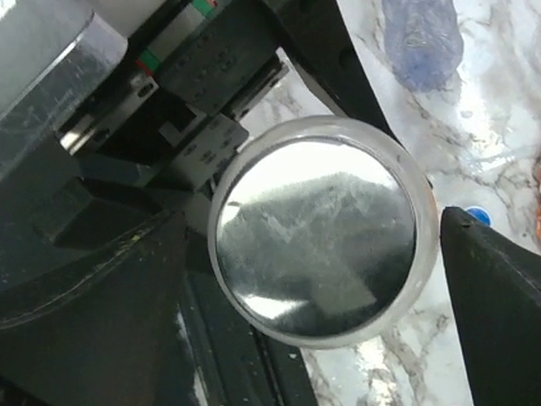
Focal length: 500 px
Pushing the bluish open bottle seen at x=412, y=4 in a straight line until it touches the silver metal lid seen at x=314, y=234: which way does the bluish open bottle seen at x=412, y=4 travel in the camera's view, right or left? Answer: left
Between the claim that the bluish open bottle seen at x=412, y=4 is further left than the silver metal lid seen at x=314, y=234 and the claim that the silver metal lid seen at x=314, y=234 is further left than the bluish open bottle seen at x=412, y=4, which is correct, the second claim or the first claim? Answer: the second claim
